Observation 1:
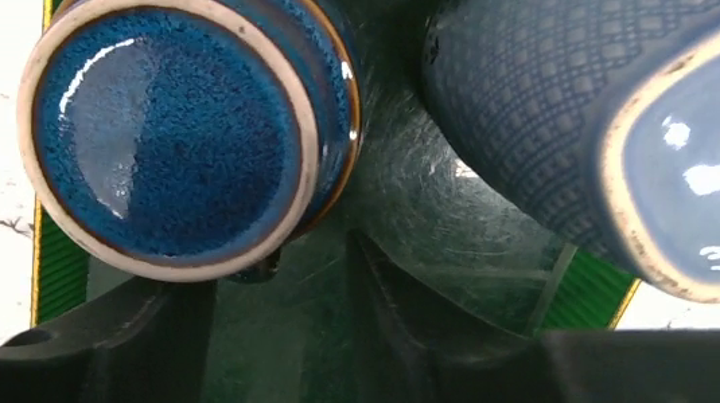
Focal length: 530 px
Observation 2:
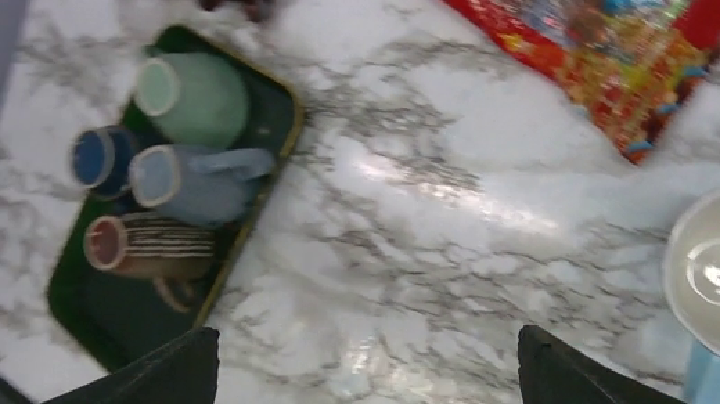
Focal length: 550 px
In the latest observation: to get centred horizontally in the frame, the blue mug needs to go right.
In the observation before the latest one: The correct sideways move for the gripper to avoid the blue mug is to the right.
